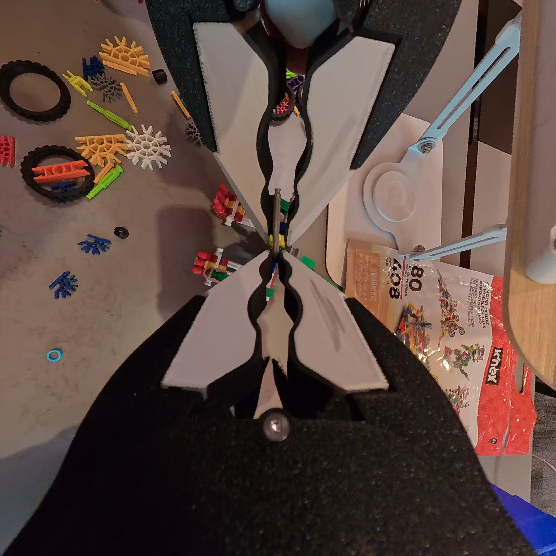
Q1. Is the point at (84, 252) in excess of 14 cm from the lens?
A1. Yes

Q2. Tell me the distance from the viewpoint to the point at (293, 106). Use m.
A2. ~0.246 m

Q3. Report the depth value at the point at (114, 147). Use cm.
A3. ~19.6 cm

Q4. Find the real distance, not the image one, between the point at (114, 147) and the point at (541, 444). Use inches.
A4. ~96.5 in

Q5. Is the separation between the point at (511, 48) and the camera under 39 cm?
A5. Yes

